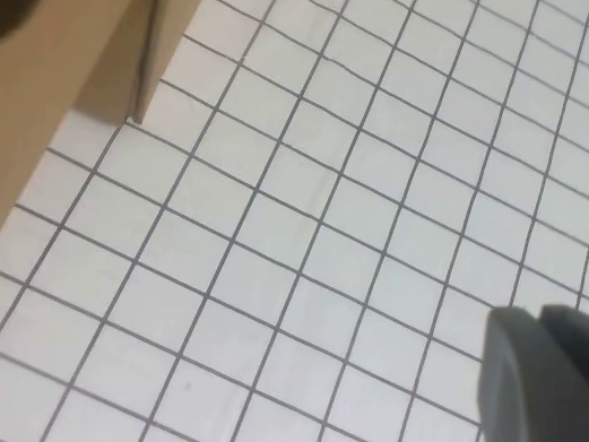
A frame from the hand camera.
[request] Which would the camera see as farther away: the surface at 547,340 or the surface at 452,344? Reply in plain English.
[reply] Of the surface at 547,340 and the surface at 452,344, the one with the larger depth is the surface at 452,344.
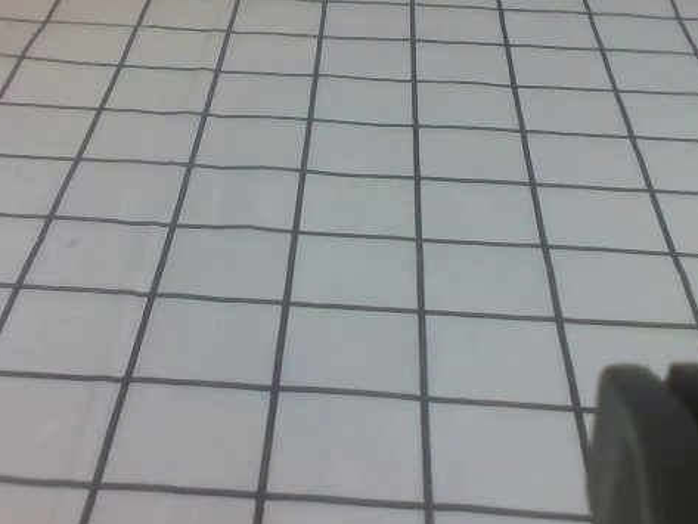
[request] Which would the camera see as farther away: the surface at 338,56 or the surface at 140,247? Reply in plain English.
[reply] Of the surface at 338,56 and the surface at 140,247, the one with the larger depth is the surface at 338,56.
